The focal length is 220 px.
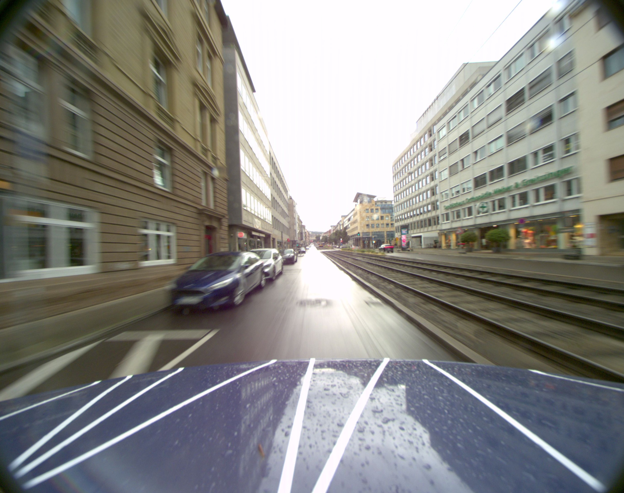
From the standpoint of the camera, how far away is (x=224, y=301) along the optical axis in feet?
17.5

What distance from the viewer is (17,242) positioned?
3326 mm

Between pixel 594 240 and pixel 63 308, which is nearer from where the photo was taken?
pixel 63 308

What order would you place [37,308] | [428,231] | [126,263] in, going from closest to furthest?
[37,308] → [126,263] → [428,231]

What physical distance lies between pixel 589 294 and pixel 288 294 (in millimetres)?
8572

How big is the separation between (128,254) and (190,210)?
4.18 meters

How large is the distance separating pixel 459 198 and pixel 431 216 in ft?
71.0

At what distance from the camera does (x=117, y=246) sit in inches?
270

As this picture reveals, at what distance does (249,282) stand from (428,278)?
317 inches

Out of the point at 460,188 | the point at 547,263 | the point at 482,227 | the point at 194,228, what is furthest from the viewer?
the point at 460,188

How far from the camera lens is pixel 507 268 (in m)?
12.5

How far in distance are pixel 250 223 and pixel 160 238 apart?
11383mm

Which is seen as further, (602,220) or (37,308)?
(602,220)

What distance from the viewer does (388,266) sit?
1586 centimetres

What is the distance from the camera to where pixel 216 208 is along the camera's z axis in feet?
45.5

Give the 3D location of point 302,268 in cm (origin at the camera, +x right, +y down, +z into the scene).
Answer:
(-87, 152, 1730)

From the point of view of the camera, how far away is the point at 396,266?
1546cm

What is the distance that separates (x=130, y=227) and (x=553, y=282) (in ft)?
48.8

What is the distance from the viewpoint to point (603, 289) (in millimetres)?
6552

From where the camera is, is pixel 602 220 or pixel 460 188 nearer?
pixel 602 220

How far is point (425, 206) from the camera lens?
52.8 meters

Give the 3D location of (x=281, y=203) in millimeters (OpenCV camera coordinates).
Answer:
(-6314, -9033, 43700)

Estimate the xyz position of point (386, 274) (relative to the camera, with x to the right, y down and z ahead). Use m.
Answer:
(4.26, 1.46, 12.65)
